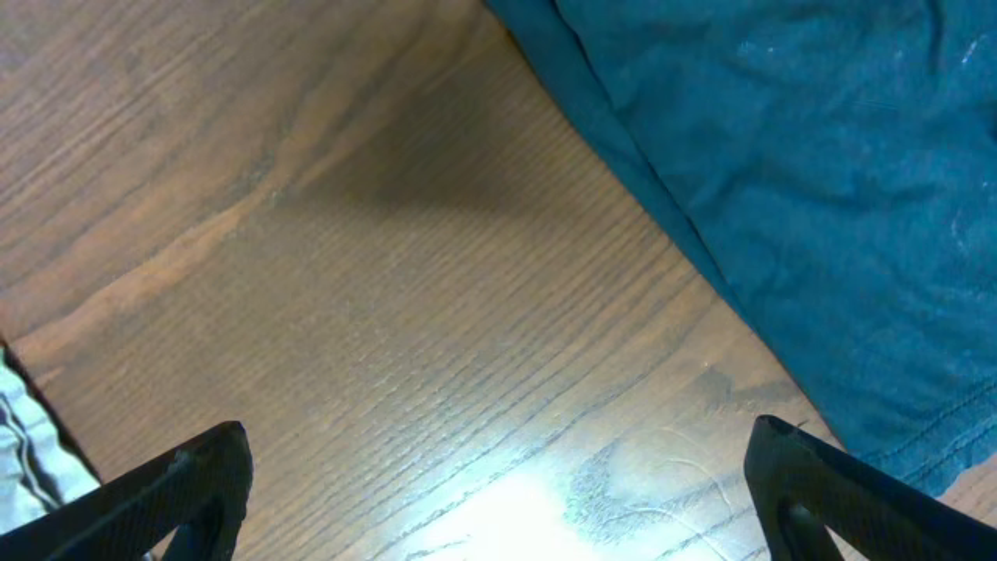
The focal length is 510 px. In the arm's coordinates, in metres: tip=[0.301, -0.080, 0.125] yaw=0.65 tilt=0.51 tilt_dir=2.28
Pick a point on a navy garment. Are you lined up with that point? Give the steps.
Navy garment: pixel (787, 117)
Going straight down, the gripper lands at: (504, 378)
Gap right in the image ~ 0.129 m
Gap up in the image ~ 0.120 m
Image right, in the arm's axes = (cos(yaw), sin(yaw)) = (cos(0.65), sin(0.65)) = (0.796, 0.605)
Image up, in the arm's axes = (-sin(yaw), cos(yaw)) = (-0.605, 0.796)
Move = gap right * image right + gap up * image up = 0.129 * (0.796, 0.605) + 0.120 * (-0.605, 0.796) = (0.030, 0.174) m
New position = tip + move = (0.301, -0.080) + (0.030, 0.174) = (0.331, 0.094) m
Length of the move = sqrt(0.030**2 + 0.174**2) = 0.177 m
Lined up (within 0.02 m)? 0.177 >= 0.02, so no
